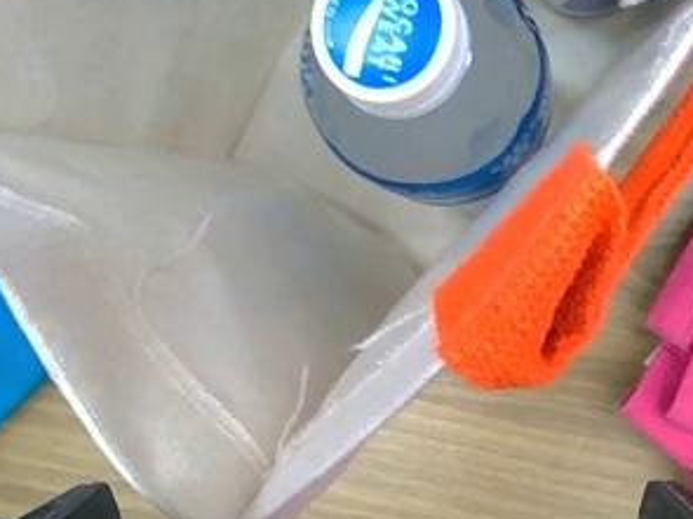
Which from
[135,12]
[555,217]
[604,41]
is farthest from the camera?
[604,41]

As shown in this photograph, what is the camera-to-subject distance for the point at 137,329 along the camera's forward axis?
18.1 cm

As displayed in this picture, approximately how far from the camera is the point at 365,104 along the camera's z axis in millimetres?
198

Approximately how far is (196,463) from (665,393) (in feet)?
0.790

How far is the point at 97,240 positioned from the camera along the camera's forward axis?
19.2cm

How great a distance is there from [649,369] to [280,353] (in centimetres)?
20.0

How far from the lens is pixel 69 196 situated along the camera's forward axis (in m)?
0.203

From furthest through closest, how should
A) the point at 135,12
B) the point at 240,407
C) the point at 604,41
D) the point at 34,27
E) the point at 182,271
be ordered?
the point at 604,41
the point at 135,12
the point at 34,27
the point at 182,271
the point at 240,407

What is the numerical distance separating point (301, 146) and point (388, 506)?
164mm

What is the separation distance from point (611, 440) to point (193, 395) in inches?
10.09

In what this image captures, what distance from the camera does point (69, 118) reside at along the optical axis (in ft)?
0.933

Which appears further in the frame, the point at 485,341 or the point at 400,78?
the point at 400,78

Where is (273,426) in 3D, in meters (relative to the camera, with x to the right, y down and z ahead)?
(-0.015, 0.034, 0.186)

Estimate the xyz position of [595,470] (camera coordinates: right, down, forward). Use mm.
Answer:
(108, 91, 386)

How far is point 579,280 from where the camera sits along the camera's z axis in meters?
0.152

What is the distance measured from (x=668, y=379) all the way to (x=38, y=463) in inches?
11.81

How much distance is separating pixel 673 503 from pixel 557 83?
276 mm

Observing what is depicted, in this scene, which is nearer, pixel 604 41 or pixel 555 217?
pixel 555 217

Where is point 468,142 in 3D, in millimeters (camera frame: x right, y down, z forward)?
(30, -28, 226)

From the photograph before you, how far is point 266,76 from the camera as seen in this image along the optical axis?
408 millimetres

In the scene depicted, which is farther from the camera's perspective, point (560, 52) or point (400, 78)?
point (560, 52)

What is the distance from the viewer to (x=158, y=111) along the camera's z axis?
33.6cm

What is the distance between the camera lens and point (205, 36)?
1.154 ft
